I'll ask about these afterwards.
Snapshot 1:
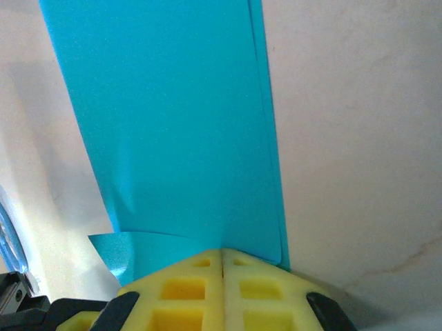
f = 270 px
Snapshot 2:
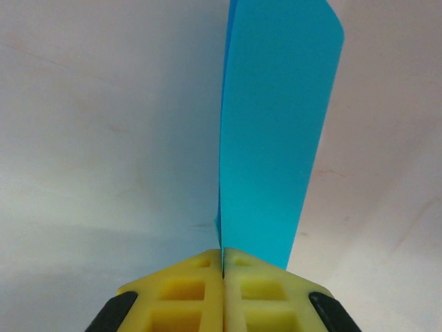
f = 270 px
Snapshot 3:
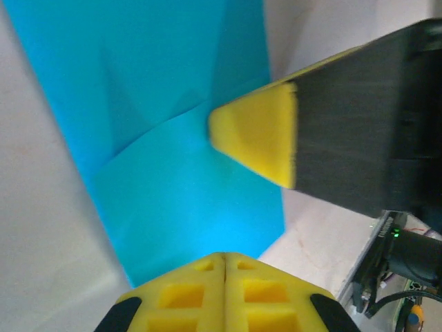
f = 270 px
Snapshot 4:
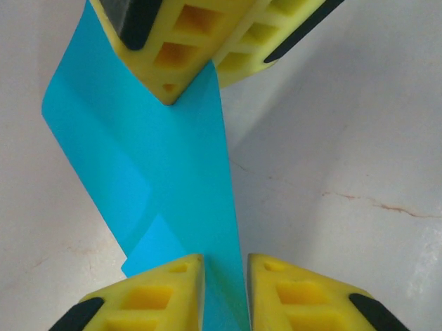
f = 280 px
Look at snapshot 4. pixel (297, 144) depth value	5.1 inches.
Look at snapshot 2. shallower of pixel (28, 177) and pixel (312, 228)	Pixel (28, 177).
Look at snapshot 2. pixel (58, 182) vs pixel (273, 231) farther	Pixel (273, 231).
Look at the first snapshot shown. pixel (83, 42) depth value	4.4 inches.
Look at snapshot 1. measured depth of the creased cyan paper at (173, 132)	3.6 inches.
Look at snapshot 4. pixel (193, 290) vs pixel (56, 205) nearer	Pixel (193, 290).
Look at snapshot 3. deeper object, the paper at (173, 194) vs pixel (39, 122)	The paper at (173, 194).
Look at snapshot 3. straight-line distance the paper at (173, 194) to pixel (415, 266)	14.6 inches.
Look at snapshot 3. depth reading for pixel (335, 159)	3.4 inches.
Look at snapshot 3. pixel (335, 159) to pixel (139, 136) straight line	2.6 inches.
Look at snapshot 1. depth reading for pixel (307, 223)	2.7 inches.
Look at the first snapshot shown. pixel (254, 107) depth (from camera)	2.7 inches.
